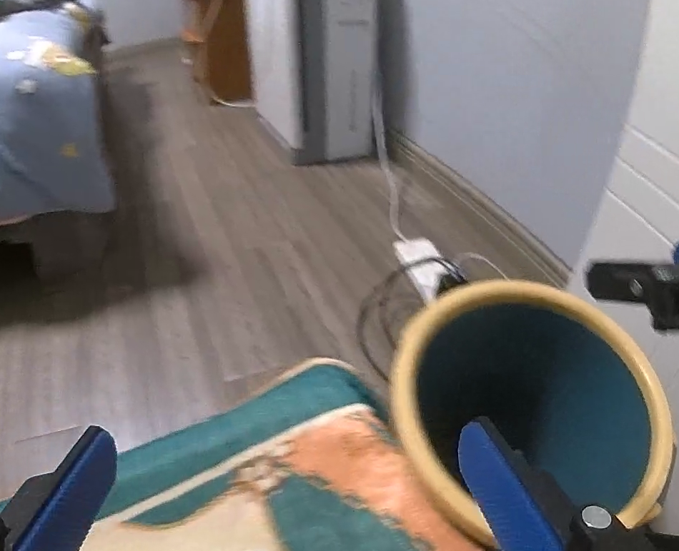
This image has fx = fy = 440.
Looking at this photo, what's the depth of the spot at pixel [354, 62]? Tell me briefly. Approximately 102.3 centimeters.
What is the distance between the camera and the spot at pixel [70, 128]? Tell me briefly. Around 59.4 centimeters.
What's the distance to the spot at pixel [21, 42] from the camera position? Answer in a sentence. It's 54.6 centimeters away.
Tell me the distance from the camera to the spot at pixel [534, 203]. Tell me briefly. 78.5 centimeters from the camera.
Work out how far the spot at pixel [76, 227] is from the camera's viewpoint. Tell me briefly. About 74.5 centimeters.
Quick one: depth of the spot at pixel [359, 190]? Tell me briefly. Maybe 105.8 centimeters.
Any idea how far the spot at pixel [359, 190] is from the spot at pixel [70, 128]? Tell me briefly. Looks like 67.0 centimeters.
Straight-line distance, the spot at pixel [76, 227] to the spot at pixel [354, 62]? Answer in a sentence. They're about 76.0 centimeters apart.
